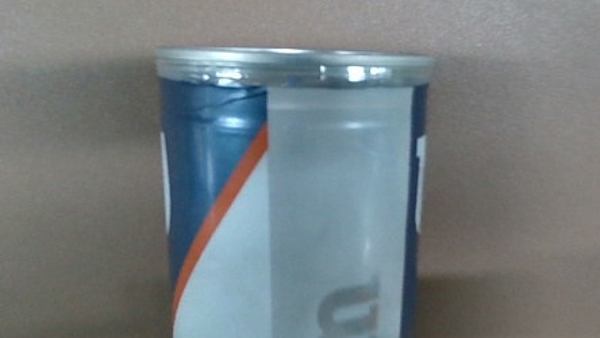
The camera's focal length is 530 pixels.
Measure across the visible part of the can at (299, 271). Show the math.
Real size ≈ 6.8 cm
Edges: (170, 271), (415, 271)
Apparent size = 415 − 170 = 245 px
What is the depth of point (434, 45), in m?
0.18
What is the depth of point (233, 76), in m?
0.12
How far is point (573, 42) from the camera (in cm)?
18.3
